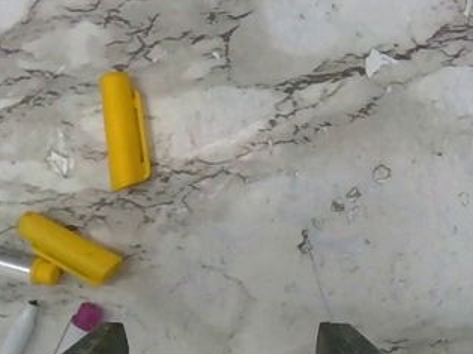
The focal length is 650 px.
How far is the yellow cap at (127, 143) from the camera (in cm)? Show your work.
Real size ≈ 4.2 cm
Edge pixels: (119, 69), (133, 187)
Apparent size = sqrt((133 - 119)^2 + (187 - 69)^2) = 119 px
Distance from the camera = focal length * real size / apparent size = 650 * 4.2 / 119 = 22.9 cm
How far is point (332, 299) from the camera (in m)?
0.231
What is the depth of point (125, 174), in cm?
23.3
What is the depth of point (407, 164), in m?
0.221
